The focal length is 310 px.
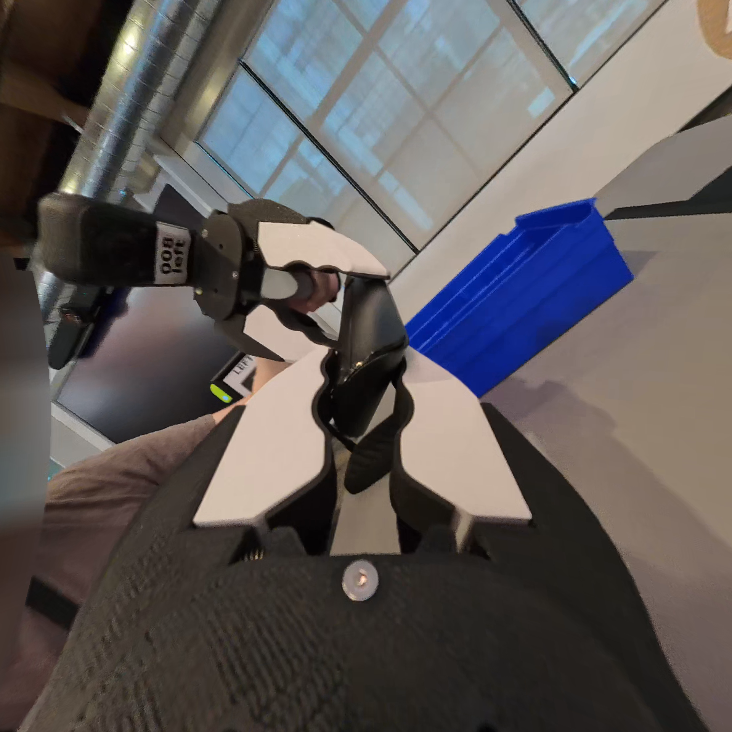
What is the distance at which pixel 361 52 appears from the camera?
2.309 metres

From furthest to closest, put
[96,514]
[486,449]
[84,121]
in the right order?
[84,121]
[96,514]
[486,449]

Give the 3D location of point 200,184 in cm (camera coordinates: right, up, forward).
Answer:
(-139.4, 152.6, 258.5)

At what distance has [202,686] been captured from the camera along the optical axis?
0.131 feet

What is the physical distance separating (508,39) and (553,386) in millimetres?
3107

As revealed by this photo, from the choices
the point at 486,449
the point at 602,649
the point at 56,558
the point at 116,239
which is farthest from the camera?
the point at 56,558

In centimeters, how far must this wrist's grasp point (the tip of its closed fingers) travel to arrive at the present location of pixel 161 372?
199.4

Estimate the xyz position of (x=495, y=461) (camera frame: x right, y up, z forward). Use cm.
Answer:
(3.2, -2.3, 7.6)

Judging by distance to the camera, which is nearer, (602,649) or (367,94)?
(602,649)

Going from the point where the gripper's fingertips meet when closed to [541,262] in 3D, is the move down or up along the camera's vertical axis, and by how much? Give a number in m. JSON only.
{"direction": "up", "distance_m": 0.105}

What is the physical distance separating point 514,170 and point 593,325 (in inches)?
106.88

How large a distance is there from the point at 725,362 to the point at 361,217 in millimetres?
2877

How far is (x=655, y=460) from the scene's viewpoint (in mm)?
200

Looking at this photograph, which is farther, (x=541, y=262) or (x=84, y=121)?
(x=84, y=121)

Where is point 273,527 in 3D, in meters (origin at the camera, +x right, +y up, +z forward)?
(-0.019, -0.034, 0.064)

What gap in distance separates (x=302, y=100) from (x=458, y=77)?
1211mm

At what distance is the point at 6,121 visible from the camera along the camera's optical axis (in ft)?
6.783

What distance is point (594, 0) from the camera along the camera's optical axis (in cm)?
205.6

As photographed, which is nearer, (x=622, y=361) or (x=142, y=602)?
(x=142, y=602)

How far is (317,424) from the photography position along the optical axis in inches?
3.43

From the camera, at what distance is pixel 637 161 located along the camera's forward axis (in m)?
0.556

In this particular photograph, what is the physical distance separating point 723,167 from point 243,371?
104.2 cm

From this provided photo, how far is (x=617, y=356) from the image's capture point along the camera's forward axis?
28.3 centimetres

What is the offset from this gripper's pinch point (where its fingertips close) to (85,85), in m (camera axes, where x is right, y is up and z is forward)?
(-2.011, 2.006, 2.062)

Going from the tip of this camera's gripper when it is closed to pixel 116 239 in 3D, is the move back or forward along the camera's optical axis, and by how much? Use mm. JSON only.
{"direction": "forward", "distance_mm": 22}

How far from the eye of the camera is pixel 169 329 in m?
1.644

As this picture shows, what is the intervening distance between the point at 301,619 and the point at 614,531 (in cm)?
22.8
